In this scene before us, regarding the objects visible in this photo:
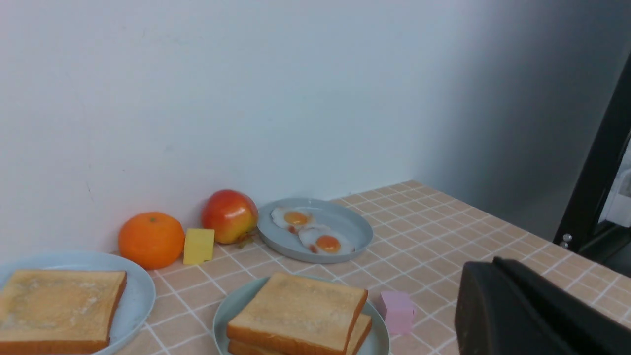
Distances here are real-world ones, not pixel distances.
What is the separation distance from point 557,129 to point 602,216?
0.797m

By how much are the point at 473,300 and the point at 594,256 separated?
89.2 cm

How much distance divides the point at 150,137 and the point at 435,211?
1.776 ft

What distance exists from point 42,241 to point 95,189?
0.261ft

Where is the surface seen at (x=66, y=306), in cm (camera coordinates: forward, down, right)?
(42.3, 11.7, -23.8)

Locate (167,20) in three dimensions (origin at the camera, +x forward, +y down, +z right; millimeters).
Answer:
(497, -181, -167)

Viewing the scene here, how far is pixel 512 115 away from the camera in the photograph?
1226 millimetres

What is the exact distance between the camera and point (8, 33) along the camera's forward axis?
405 millimetres

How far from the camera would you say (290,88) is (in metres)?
0.657

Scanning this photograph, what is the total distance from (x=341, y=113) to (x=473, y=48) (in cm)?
39.3

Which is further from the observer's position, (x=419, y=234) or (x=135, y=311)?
(x=419, y=234)

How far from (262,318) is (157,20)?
33.7 centimetres

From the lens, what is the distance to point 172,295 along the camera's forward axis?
506 mm

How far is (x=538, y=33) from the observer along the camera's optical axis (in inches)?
44.76

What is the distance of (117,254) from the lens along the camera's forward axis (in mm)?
556

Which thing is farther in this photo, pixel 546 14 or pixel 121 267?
pixel 546 14

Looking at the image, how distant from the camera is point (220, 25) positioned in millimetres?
542

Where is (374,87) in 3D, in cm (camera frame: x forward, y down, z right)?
(78.6, -16.9, 10.0)

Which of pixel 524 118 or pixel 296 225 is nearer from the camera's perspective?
pixel 296 225

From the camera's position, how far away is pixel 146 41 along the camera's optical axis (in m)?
0.491

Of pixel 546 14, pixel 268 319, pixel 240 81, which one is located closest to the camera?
pixel 268 319

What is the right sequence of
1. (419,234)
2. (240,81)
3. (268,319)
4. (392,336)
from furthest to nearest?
(419,234)
(240,81)
(392,336)
(268,319)

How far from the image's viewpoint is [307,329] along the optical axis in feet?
1.369
